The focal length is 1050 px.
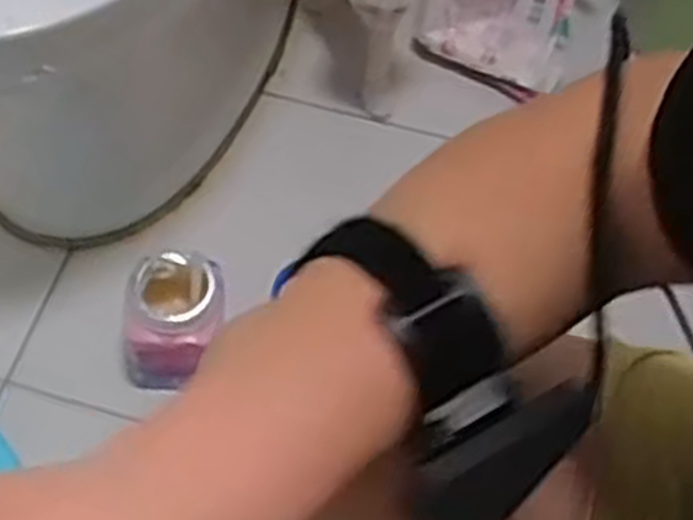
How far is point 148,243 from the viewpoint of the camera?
99.5cm

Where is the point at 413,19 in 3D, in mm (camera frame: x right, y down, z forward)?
(68, -245, 1065)

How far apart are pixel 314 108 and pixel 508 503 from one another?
744 mm

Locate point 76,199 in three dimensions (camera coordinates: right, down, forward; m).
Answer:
(-0.285, -0.064, 1.087)

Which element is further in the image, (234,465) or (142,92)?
(142,92)

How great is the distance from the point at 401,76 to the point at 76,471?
82.6 cm

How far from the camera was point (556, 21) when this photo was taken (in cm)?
105.8

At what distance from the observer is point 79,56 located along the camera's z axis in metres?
0.745

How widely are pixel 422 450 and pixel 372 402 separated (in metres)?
0.029

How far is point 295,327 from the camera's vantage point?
0.338 metres

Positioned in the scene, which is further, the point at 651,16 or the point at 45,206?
the point at 45,206

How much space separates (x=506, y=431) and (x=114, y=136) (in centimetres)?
67.4

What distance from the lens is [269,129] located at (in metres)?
1.040

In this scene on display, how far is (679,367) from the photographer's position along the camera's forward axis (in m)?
0.523

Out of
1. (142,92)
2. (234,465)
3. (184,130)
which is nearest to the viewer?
(234,465)

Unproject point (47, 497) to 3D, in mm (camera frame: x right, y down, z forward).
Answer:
(-92, 73, 319)

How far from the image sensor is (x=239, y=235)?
102.4 centimetres

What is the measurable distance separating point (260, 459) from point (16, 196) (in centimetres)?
82.4

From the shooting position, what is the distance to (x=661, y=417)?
1.679 feet

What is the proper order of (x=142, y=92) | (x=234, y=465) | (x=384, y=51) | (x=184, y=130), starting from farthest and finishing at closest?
1. (x=384, y=51)
2. (x=184, y=130)
3. (x=142, y=92)
4. (x=234, y=465)

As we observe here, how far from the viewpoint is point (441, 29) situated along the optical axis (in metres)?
1.069

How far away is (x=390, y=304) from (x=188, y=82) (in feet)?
1.953
